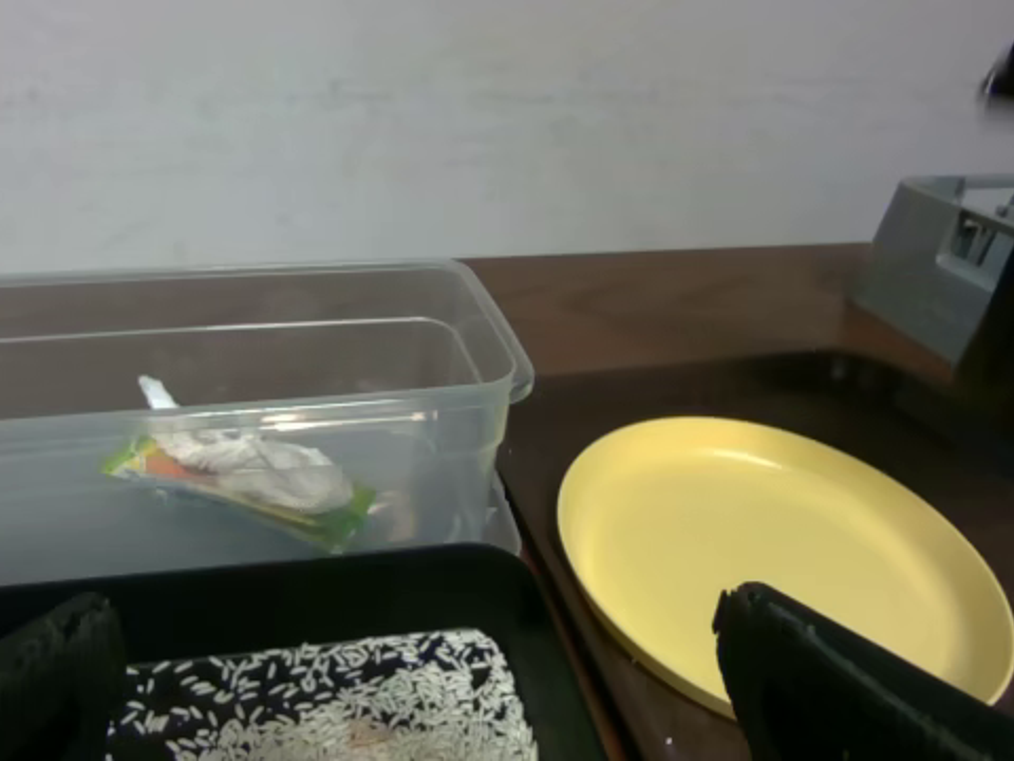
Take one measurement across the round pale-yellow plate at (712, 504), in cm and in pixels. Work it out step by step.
True size ≈ 17.4 cm
Opposite edges: (575, 571), (976, 552)
Size in pixels = √((976 − 575)² + (571 − 552)²) = 401 px
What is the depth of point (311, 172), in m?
0.560
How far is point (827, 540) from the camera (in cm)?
33.0
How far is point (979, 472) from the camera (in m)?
0.381
